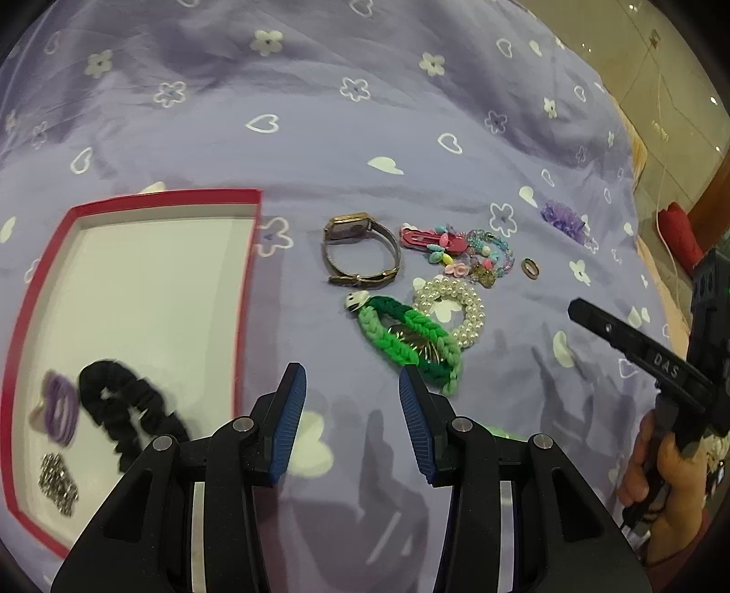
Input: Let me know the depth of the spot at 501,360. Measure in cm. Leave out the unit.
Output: 19.3
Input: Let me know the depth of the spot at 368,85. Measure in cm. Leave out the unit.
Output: 30.7
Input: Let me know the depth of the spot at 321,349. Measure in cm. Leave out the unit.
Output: 17.5
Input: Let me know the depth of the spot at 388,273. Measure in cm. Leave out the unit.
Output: 20.6
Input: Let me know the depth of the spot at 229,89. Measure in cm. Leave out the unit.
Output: 25.4
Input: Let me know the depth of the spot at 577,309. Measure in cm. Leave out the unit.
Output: 15.5
